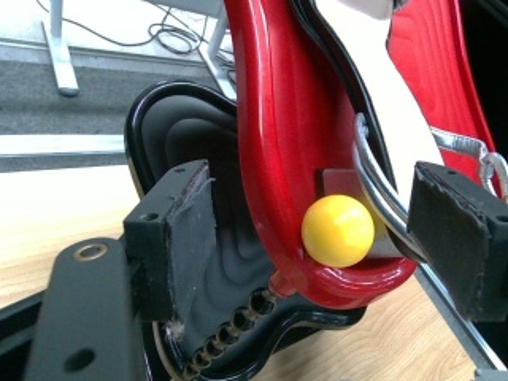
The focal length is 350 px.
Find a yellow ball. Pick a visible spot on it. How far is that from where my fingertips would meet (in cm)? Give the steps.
Where the fingertips would meet: at (320, 213), depth: about 11.4 cm
Yellow ball: at (338, 226), depth: about 14.2 cm
Forward = object depth - fingertip depth = 14.2 - 11.4 = 2.8 cm
Right of the fingertips: about 1.0 cm
Down from the fingertips: about 0.7 cm
Distance = sqrt(forward^2 + right^2 + down^2) = sqrt(2.8^2 + 1.0^2 + 0.7^2) = 3.1 cm
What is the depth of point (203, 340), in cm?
33.1
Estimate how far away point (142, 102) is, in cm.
31.9
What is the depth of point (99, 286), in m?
0.06
